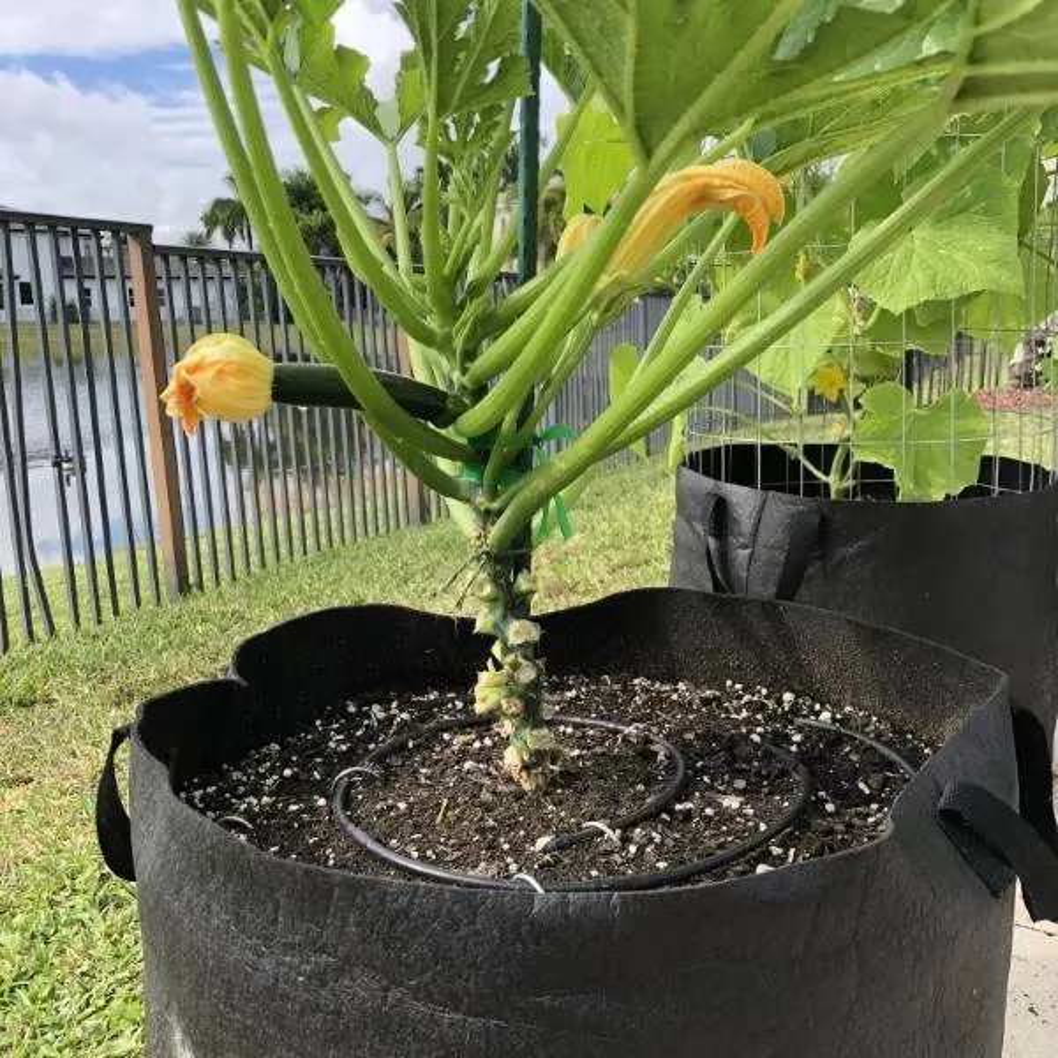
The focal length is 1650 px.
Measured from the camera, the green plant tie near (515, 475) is 97 cm away.
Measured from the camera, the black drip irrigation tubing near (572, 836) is 92 cm away.
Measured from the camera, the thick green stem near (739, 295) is 82 cm away.
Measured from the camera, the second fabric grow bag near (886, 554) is 144 cm away.
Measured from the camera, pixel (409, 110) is 103 cm away.
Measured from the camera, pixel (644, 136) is 77 cm away.
